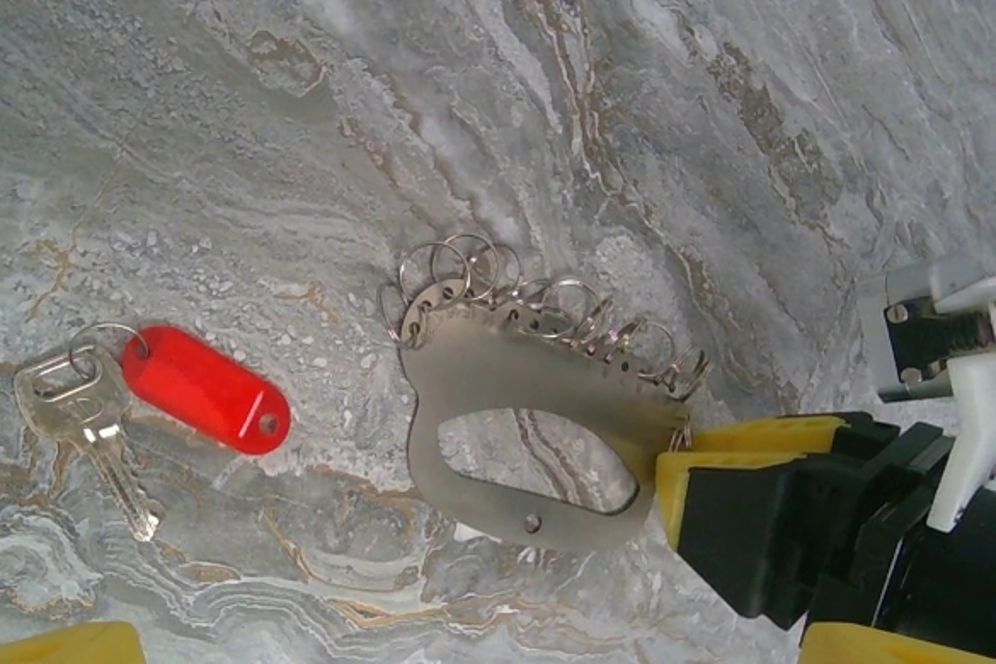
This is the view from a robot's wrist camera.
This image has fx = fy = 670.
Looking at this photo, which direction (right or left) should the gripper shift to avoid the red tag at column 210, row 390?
Right.
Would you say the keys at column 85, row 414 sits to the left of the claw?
Yes.
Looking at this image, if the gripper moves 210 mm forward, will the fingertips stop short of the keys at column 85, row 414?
No.
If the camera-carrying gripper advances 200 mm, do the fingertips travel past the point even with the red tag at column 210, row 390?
Yes.
